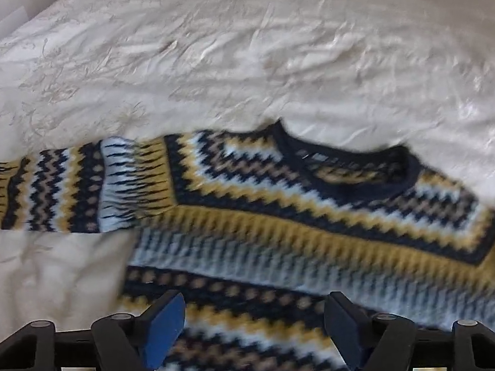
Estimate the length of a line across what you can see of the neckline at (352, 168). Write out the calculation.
True span ≈ 16.7 cm
Opposite edges: (282, 154), (415, 182)
Span in pixels = √((415 − 282)² + (182 − 154)²) = 136 px
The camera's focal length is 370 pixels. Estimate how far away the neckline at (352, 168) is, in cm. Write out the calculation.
Depth = focal length × true span ÷ span in pixels = 370 × 16.7 ÷ 136 = 45.4 cm
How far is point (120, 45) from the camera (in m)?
0.611
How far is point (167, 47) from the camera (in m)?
0.599
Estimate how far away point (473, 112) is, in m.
0.520
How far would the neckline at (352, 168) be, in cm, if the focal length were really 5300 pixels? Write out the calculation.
Depth = focal length × true span ÷ span in pixels = 5300 × 16.7 ÷ 136 = 650.8 cm
